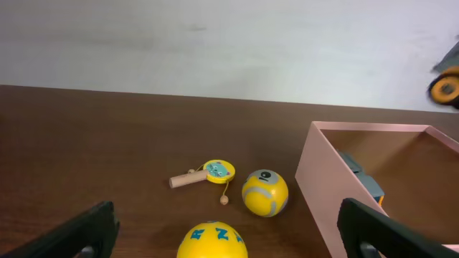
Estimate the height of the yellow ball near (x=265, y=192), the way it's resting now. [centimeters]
Around 5.7 cm
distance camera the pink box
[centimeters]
Around 36.1 cm
